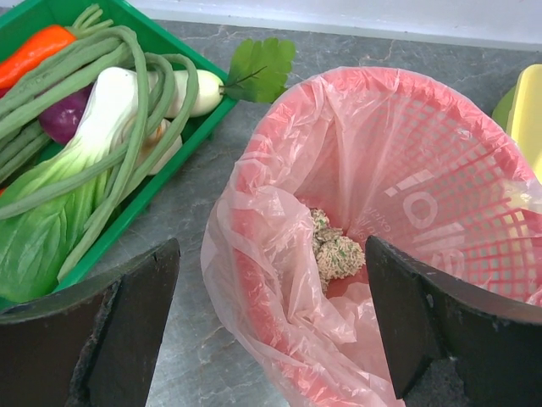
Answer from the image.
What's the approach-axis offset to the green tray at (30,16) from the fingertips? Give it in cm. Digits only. 31.6
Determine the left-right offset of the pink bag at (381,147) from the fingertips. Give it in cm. right by 10.0
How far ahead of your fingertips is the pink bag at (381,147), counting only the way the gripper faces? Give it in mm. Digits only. 155
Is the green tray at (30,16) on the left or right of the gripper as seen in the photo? left
